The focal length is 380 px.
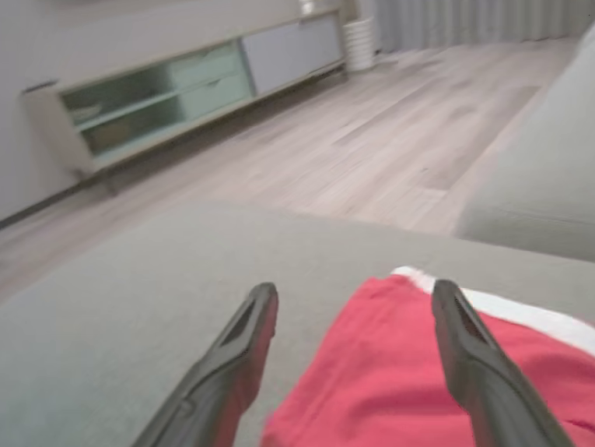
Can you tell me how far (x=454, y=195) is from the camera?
1154mm

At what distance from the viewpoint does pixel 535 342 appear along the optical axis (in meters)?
0.17

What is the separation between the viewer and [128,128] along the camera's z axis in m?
2.10

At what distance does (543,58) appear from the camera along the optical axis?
2324mm

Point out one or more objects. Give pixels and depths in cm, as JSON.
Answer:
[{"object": "folded red garment", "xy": [387, 395], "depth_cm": 17.5}, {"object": "grey cushion", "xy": [85, 326], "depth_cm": 38.4}]

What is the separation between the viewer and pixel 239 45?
2282 mm

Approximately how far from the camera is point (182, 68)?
6.823ft

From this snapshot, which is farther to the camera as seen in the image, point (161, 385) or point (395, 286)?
point (161, 385)

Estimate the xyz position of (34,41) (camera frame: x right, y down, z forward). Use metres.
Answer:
(-1.170, -0.809, 1.926)

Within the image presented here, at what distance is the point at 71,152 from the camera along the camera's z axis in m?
1.98

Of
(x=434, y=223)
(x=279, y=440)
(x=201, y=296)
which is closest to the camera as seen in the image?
(x=279, y=440)

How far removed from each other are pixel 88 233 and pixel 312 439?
1725mm

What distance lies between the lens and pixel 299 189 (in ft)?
4.92

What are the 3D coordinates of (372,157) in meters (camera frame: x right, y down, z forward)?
(0.311, -0.269, 1.581)

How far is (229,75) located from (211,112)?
9.24 inches

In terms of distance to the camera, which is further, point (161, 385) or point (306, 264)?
point (306, 264)

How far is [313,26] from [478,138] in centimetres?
163.2

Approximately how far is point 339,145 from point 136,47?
1260 mm
